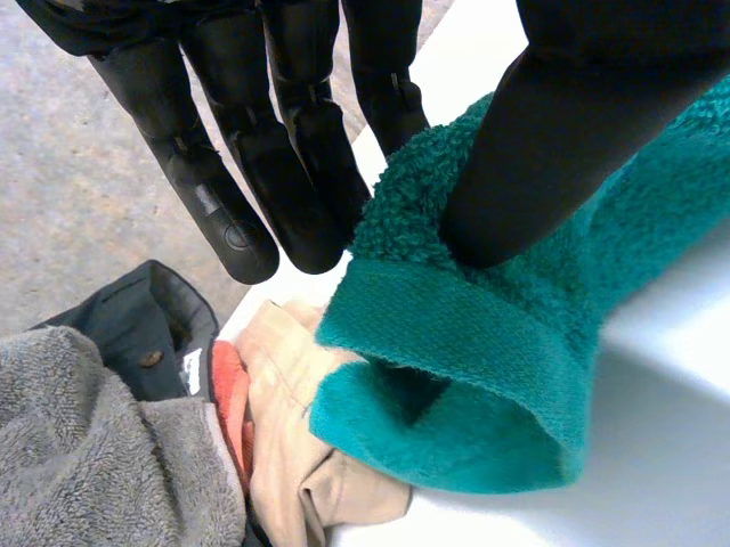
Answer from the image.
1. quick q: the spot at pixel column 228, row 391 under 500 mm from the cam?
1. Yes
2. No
1.
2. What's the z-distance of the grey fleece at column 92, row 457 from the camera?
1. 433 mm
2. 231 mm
2.
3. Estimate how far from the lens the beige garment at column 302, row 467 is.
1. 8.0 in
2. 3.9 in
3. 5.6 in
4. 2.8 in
1.
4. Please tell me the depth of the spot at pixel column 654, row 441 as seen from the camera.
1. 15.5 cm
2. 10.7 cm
1.
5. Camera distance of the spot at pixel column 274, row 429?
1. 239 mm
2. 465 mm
1.
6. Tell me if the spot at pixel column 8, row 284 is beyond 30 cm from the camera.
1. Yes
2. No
1.
